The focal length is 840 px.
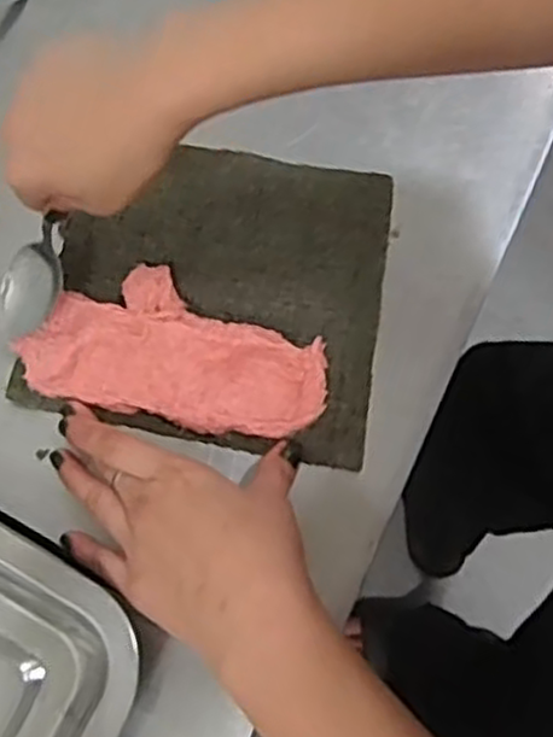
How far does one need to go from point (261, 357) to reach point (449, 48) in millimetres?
200

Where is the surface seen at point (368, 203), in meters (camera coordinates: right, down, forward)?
(0.056, -0.101, 0.506)

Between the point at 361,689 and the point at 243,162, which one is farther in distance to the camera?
the point at 243,162

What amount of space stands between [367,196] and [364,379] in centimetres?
11.5

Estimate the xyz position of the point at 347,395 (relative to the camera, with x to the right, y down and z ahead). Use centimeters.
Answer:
(3.8, 1.3, 47.2)

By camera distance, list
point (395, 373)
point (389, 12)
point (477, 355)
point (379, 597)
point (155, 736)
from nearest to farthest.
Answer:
1. point (389, 12)
2. point (155, 736)
3. point (395, 373)
4. point (477, 355)
5. point (379, 597)

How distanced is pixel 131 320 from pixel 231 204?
10.1 centimetres

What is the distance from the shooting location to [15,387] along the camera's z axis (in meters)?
0.464

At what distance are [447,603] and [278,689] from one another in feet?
3.069

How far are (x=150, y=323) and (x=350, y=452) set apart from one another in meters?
0.127

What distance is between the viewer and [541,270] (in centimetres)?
139.6

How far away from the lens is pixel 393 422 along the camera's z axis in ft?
1.548

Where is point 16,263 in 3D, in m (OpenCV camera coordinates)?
(-0.140, -0.056, 0.436)

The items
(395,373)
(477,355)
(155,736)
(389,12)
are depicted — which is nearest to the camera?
(389,12)

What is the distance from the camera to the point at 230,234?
0.496 m

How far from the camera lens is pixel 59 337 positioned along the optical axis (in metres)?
0.463

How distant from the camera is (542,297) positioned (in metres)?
1.404

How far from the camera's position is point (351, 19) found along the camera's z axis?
0.308m

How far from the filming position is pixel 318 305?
1.581 ft

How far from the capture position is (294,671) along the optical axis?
0.327 metres

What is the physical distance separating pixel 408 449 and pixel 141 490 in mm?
149

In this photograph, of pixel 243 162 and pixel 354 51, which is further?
pixel 243 162

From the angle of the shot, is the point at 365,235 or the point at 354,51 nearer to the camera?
the point at 354,51
